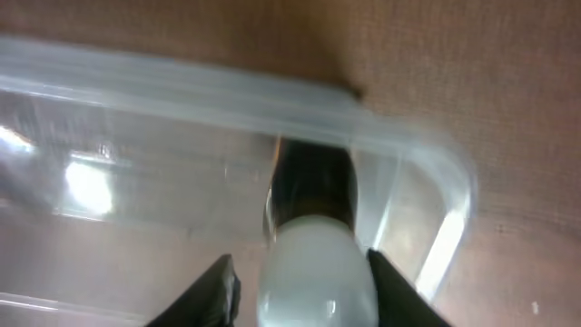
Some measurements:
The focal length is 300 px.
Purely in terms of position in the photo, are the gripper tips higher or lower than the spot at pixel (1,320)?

higher

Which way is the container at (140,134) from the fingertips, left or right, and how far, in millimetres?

left by 90 millimetres

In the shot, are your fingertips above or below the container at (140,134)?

below

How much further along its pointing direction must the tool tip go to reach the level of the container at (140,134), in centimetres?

9.7 centimetres

